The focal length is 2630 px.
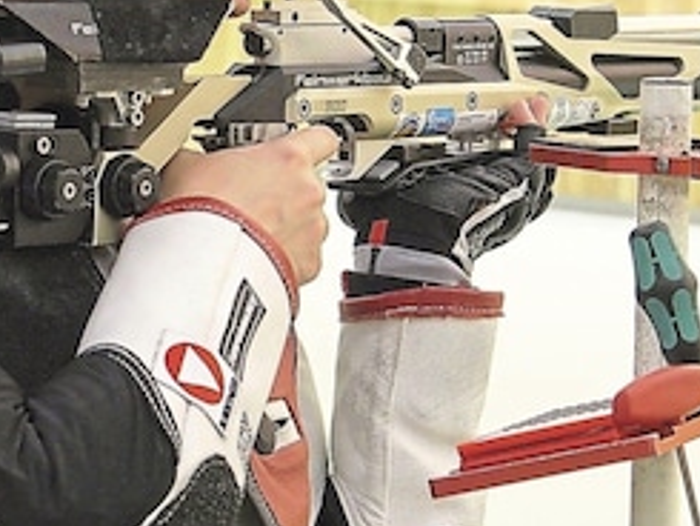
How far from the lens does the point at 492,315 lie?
1294mm

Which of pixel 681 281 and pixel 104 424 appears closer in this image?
pixel 104 424

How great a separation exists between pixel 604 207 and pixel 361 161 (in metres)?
2.95

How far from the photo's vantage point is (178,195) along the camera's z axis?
1089mm

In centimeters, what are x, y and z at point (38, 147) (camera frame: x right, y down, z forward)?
(-13, -5, 109)

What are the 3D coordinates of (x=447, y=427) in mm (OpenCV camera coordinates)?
(47, 79, 1273)

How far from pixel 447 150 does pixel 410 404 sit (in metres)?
0.21

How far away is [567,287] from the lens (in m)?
3.73

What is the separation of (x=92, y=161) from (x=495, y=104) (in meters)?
0.42

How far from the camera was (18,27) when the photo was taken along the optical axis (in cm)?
105

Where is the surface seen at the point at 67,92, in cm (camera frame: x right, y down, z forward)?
(-12, -7, 110)

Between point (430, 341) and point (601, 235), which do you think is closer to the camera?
point (430, 341)

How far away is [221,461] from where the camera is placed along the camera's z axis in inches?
39.8

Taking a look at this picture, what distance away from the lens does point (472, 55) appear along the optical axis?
150 cm

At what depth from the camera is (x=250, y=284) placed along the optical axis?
1046mm

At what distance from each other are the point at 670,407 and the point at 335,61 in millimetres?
306

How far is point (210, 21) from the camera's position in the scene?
112cm

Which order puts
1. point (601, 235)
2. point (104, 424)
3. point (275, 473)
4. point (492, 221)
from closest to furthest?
1. point (104, 424)
2. point (275, 473)
3. point (492, 221)
4. point (601, 235)

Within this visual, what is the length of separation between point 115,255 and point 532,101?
0.44 meters

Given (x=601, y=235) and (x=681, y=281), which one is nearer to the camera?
(x=681, y=281)

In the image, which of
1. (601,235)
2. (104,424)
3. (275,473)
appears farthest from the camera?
(601,235)

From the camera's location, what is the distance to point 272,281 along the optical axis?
106 cm

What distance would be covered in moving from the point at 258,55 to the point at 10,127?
23 centimetres
